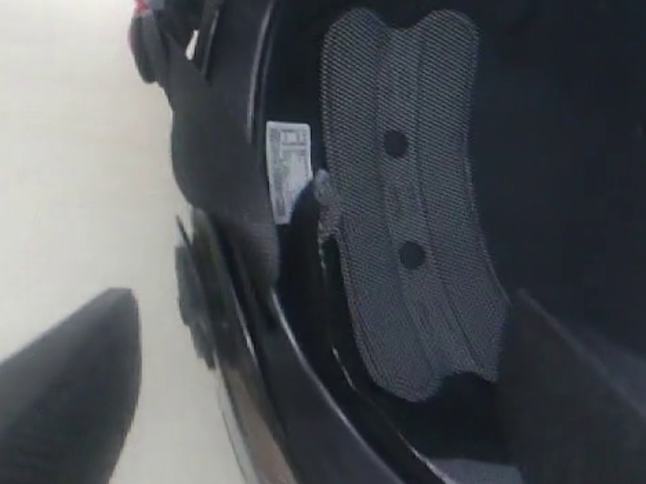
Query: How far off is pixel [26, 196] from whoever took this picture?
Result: The camera is 0.297 metres from pixel [26, 196].
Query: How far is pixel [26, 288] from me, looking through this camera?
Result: About 0.285 metres from the camera.
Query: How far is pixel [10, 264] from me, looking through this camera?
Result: 0.286 metres or so.
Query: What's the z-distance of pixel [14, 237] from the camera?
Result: About 0.290 metres from the camera.
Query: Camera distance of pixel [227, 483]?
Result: I'd estimate 0.285 metres.
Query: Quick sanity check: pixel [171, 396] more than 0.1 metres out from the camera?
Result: yes
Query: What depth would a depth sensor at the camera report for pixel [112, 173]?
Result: I'd say 0.313 metres.
